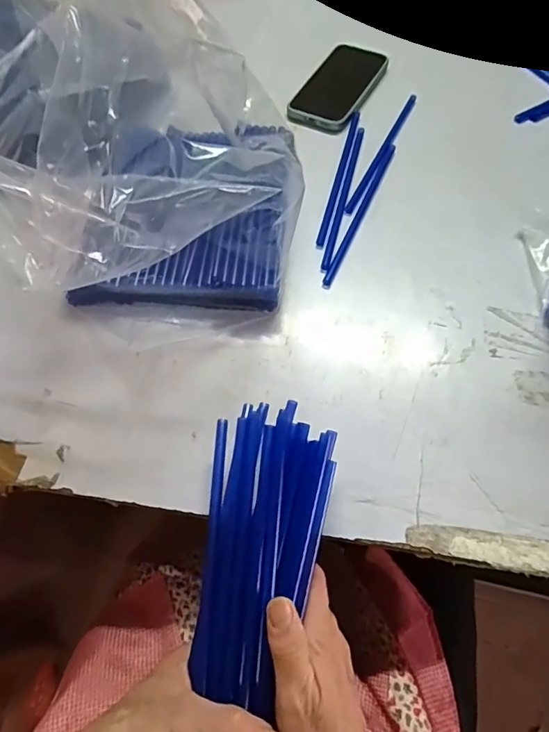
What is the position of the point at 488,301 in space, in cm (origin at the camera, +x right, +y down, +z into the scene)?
(20.7, -6.2, 45.8)

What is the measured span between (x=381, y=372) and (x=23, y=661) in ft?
2.520

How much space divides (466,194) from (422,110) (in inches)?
5.96

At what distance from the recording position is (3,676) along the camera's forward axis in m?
0.732

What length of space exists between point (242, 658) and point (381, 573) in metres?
0.246

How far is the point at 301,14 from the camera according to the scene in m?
0.834

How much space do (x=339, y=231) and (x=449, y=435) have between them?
0.781ft

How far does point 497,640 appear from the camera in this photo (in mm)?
1000

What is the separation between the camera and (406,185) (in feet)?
1.758

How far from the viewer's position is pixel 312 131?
1.893ft

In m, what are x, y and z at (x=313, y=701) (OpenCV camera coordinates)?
(0.022, 0.187, 0.265)

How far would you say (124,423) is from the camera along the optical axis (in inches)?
15.95

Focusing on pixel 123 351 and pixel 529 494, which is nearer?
pixel 529 494

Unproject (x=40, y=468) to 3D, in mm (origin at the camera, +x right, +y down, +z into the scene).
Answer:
(-191, 84, 387)

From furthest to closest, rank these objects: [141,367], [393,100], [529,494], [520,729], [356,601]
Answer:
[520,729] > [393,100] > [356,601] > [141,367] > [529,494]

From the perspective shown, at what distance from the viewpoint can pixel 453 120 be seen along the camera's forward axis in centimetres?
58.5

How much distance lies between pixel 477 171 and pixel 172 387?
1.386 feet

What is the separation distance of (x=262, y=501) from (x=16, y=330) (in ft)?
1.010

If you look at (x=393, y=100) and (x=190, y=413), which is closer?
(x=190, y=413)

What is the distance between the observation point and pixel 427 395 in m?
0.411

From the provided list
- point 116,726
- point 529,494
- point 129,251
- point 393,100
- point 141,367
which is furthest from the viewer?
point 393,100

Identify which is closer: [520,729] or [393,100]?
[393,100]

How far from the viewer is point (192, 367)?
42.8cm
